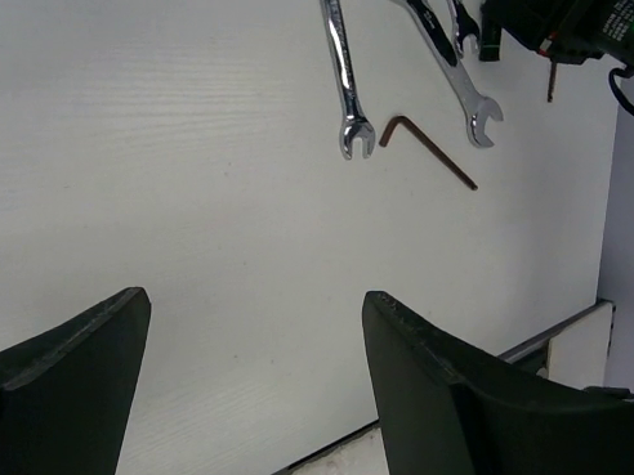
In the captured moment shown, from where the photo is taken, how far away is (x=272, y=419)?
1.356 feet

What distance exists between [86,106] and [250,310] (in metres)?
0.184

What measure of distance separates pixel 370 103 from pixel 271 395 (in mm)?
252

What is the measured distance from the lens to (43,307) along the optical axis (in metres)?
0.285

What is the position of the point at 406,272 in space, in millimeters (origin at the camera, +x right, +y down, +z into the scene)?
(84, 33, 484)

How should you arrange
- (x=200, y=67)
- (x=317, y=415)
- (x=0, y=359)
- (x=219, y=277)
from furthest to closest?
1. (x=317, y=415)
2. (x=219, y=277)
3. (x=200, y=67)
4. (x=0, y=359)

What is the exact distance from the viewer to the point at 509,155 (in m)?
0.553

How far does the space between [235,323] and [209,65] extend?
0.184 meters

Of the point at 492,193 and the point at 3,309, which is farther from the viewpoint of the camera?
the point at 492,193

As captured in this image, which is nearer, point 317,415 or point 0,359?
point 0,359

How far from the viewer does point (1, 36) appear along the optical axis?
9.79 inches

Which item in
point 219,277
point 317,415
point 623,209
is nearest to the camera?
point 219,277

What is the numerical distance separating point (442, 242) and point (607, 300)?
1.453 feet

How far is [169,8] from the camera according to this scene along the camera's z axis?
30.1cm

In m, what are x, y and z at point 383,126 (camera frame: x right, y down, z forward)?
(0.055, -0.093, 0.431)

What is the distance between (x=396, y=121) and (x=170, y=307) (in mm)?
243

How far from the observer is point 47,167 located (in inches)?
10.76

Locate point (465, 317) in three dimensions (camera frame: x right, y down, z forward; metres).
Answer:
(0.160, 0.087, 0.559)

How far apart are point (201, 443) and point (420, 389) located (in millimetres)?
323

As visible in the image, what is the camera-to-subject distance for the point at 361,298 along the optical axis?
0.452 m

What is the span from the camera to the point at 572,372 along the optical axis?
2.466 feet

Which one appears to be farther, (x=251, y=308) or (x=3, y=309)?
(x=251, y=308)

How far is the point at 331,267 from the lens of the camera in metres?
0.423
